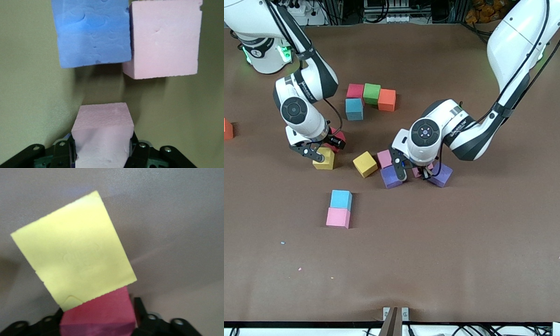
1. What's the camera's distance to the pink cube at (102, 134)?
Approximately 12.4 centimetres.
2. Determine the distance from point (27, 21) to the pink cube at (102, 134).
That's roughly 15.1 centimetres.
3. How far off is point (111, 37) from whoever took this picture?
Maybe 11.1 centimetres.
